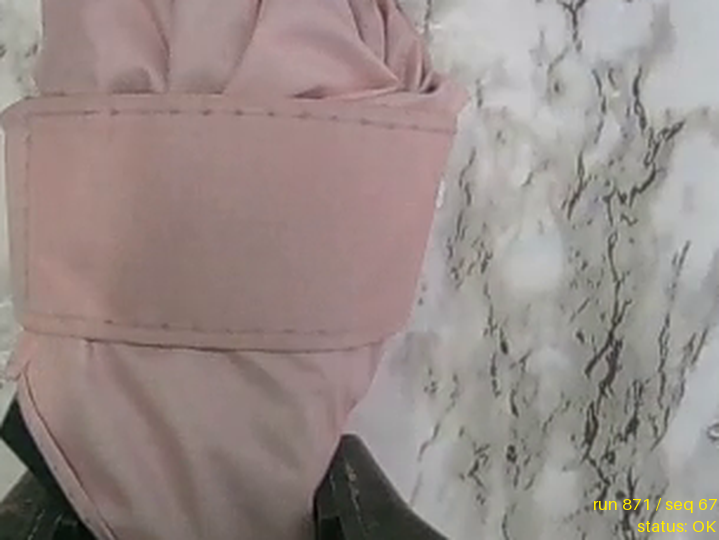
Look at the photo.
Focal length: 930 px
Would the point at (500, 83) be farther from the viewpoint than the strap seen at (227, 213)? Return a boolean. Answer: true
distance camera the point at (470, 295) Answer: 0.164 m
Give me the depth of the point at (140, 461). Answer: 0.106 m
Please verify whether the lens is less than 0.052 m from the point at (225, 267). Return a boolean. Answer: false
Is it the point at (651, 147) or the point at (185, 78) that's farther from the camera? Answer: the point at (651, 147)
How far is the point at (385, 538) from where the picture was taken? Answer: 0.097 m
